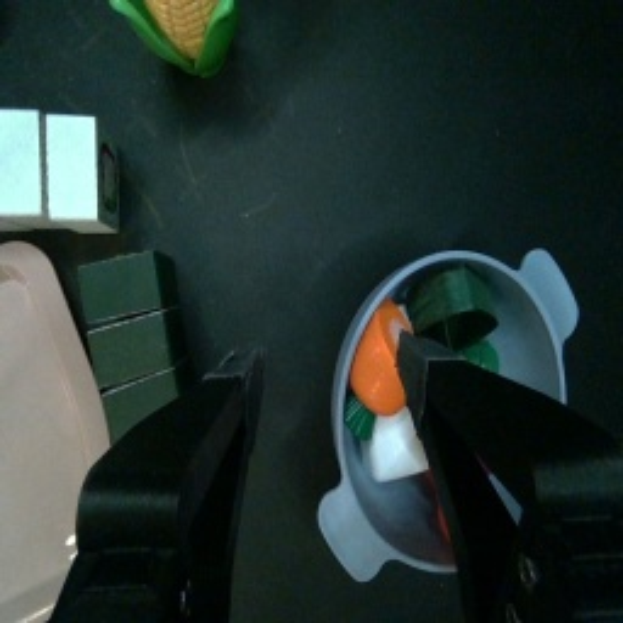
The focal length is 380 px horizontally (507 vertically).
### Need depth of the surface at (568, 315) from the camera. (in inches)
8.0

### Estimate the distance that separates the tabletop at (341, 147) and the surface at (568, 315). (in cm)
14.7

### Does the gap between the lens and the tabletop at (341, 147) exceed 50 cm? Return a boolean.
False

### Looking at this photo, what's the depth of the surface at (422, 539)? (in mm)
209

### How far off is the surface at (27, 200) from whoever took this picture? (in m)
0.175

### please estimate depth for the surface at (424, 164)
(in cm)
24.7

